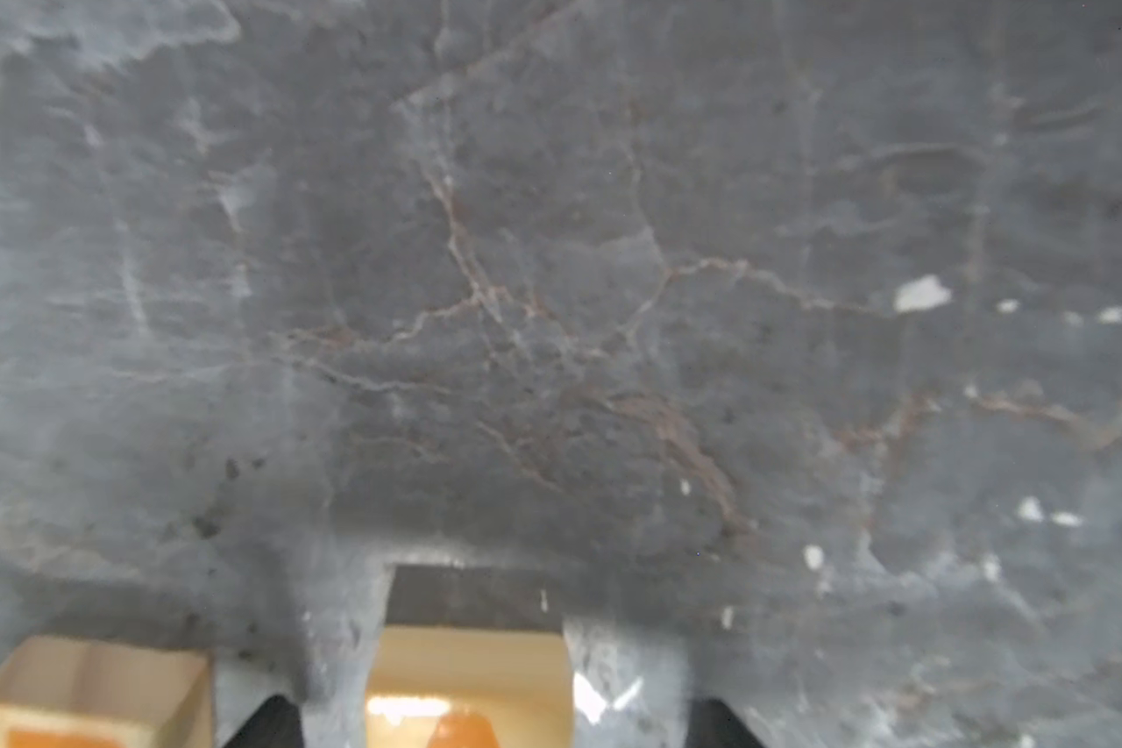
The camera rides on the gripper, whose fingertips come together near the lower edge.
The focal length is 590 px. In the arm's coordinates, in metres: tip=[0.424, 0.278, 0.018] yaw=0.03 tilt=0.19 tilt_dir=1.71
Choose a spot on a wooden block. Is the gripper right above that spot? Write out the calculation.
Wooden block: pixel (472, 678)
Going straight down, the gripper lands at: (506, 724)
Gap right in the image: about -0.005 m
Gap up in the image: about 0.013 m
Image right, in the arm's axes = (cos(yaw), sin(yaw)) = (cos(0.03), sin(0.03)) = (1.000, 0.030)
Image up, in the arm's axes = (-sin(yaw), cos(yaw)) = (-0.030, 1.000)
Move = gap right * image right + gap up * image up = -0.005 * (1.000, 0.030) + 0.013 * (-0.030, 1.000) = (-0.005, 0.013) m
Goal = tip + move = (0.424, 0.278) + (-0.005, 0.013) = (0.419, 0.291) m
Length of the move = sqrt((-0.005)^2 + 0.013^2) = 0.014 m
Lined up (within 0.02 m)? 0.014 < 0.02, so yes
